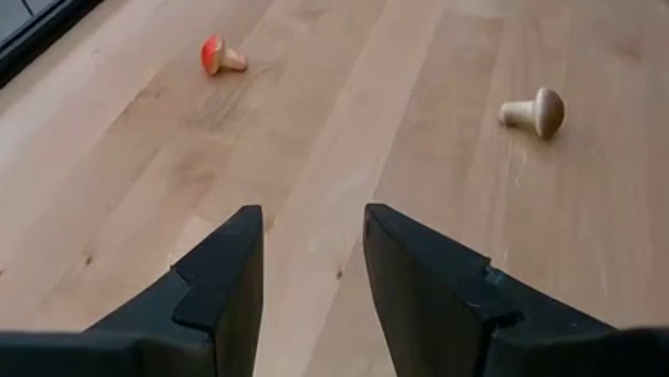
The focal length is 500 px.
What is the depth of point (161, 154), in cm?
32.9
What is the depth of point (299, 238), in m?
0.275
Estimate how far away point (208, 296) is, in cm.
6.6
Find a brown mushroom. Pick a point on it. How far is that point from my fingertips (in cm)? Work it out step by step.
Where the fingertips would meet: pixel (311, 236), depth ~ 11.0 cm
Brown mushroom: pixel (535, 112), depth ~ 29.7 cm
Ahead = object depth - fingertip depth = 29.7 - 11.0 = 18.7 cm
Right of the fingertips ~ 15.2 cm
Down from the fingertips ~ -4.1 cm
Straight-line distance = sqrt(ahead**2 + right**2 + down**2) = sqrt(18.7**2 + 15.2**2 + (-4.1)**2) = 24.4 cm
